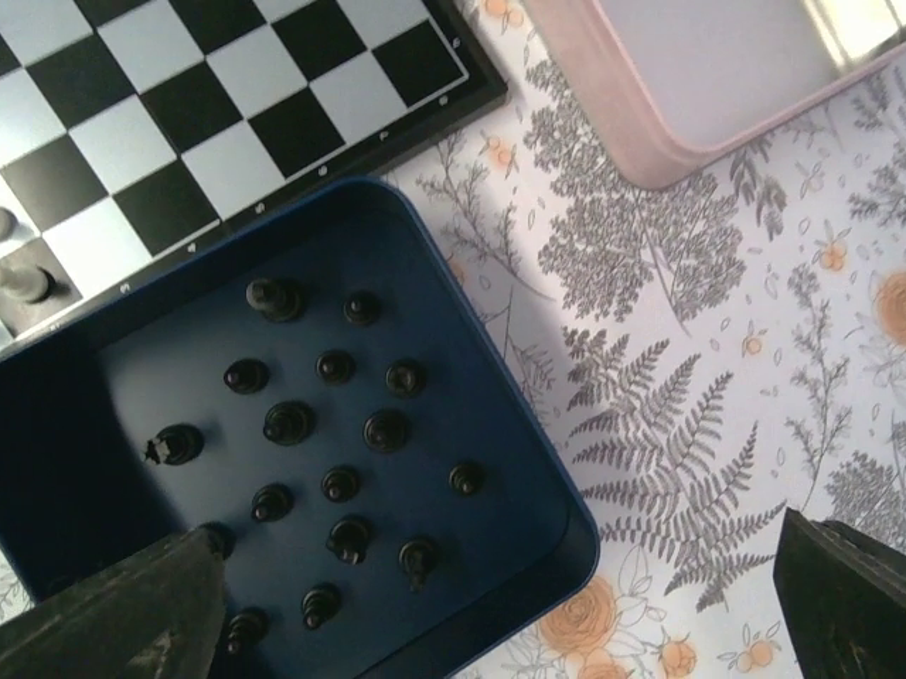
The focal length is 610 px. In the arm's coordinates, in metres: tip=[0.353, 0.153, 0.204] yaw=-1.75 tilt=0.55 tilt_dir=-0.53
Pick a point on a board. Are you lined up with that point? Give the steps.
Board: at (145, 119)
Going straight down, the gripper lands at: (434, 447)
Error right in the picture ≈ -0.124 m
Error up in the picture ≈ 0.143 m
Picture right, in the arm's axes = (cos(yaw), sin(yaw)) = (cos(-1.75), sin(-1.75)) = (-0.178, -0.984)
Picture up, in the arm's axes = (-sin(yaw), cos(yaw)) = (0.984, -0.178)
Move = error right * picture right + error up * picture up = -0.124 * (-0.178, -0.984) + 0.143 * (0.984, -0.178) = (0.163, 0.097) m
Target = tip + move = (0.353, 0.153) + (0.163, 0.097) = (0.516, 0.250) m
Length of the move = sqrt(0.163^2 + 0.097^2) = 0.190 m
Lined up (within 0.02 m)? 0.190 >= 0.02, so no
